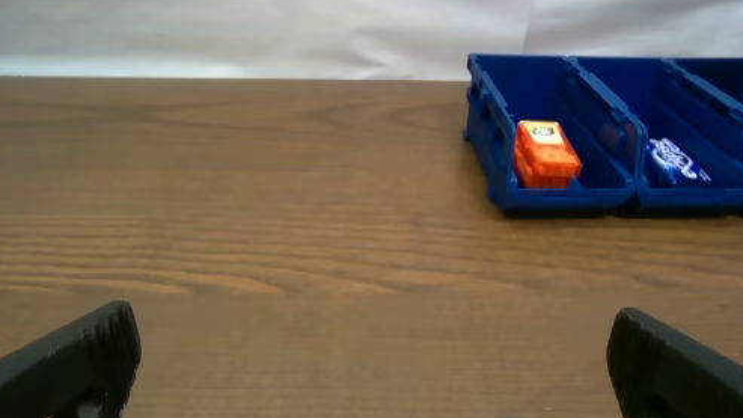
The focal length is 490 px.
Q1. How far forward of the tool tip is the blue packet, along the tool axis? Tell me briefly.
A1. About 28.9 cm, forward only.

Q2. How much reach is still needed along the approach axis to get level with the orange box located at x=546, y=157? Tell me briefly.
A2. Roughly 28.4 cm ahead of the tips.

Q3. Looking down from my wrist, is the blue packet off to my left? (yes/no)
A3. no

